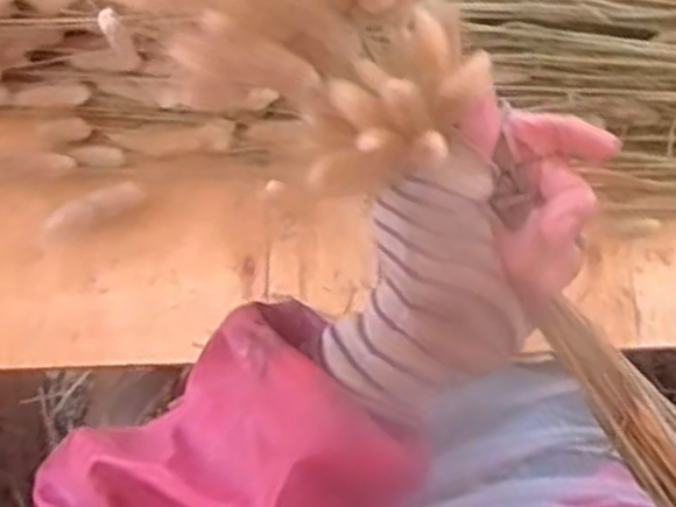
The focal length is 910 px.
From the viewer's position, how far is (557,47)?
51.6 centimetres

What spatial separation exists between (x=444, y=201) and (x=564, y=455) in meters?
0.228

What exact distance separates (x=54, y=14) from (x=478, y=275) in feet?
1.136

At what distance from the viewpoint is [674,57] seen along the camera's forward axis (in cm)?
50.6

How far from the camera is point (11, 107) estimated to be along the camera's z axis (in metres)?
0.590

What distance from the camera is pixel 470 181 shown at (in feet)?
1.089

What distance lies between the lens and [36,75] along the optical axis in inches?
22.90

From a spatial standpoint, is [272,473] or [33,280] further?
[33,280]

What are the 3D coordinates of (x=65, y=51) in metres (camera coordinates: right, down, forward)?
(-0.162, -0.123, 0.575)

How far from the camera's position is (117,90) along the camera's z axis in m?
0.578

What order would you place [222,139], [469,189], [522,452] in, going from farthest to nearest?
[222,139], [522,452], [469,189]

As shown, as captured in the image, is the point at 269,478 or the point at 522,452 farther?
the point at 522,452

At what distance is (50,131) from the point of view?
58.5 cm

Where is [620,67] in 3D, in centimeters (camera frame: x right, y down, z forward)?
(16.6, -10.9, 51.6)

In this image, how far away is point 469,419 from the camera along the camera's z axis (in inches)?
20.20

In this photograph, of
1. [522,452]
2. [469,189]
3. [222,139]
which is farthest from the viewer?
[222,139]

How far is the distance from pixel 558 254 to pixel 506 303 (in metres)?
0.028

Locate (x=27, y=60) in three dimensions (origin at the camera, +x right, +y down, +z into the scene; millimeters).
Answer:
(-184, -117, 574)

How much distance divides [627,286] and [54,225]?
1.130ft

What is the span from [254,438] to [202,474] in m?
0.023

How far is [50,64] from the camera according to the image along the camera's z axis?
57.9cm

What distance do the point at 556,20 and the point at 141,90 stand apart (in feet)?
0.831
